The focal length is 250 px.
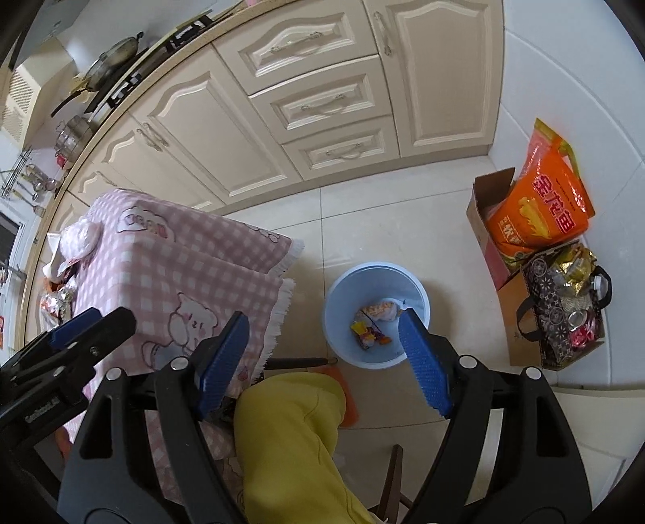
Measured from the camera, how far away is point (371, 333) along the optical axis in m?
0.73

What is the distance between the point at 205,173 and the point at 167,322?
0.88m

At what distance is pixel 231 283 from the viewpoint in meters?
0.33

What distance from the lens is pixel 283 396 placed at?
330mm

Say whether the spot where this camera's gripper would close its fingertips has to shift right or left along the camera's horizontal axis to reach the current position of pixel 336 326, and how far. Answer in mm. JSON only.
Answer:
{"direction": "right", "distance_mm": 32}

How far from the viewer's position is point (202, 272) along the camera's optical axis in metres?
0.29

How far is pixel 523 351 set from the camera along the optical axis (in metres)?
0.47

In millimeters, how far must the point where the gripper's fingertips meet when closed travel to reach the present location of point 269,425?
263

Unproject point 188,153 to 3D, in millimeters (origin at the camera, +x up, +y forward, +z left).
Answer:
(367, 807, 520)

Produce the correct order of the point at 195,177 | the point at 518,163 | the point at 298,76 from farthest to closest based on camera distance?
1. the point at 195,177
2. the point at 518,163
3. the point at 298,76

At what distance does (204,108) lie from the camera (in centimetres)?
64.2

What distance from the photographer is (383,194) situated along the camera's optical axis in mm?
957

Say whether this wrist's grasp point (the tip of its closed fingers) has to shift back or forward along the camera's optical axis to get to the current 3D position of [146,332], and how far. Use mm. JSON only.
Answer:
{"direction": "forward", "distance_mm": 49}

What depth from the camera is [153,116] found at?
0.61 meters

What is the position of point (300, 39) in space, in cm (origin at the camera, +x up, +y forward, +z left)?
(54.8, 47.7, 6.2)

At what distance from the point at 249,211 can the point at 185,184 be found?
34.5 centimetres

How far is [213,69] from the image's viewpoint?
524 millimetres

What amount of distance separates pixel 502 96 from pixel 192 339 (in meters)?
1.03

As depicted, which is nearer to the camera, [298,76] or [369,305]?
[298,76]

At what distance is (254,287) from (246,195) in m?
0.82

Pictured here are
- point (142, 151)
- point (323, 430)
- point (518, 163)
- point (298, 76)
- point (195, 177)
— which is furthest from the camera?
point (195, 177)

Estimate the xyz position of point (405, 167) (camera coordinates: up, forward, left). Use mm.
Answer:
(339, 958, -339)

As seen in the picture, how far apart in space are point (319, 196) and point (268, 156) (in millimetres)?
288

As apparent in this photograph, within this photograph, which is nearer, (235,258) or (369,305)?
(235,258)

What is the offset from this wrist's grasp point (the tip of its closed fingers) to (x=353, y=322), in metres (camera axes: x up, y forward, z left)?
(-0.187, 0.604, -0.088)

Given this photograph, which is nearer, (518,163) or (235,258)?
(235,258)

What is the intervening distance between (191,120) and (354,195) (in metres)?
0.69
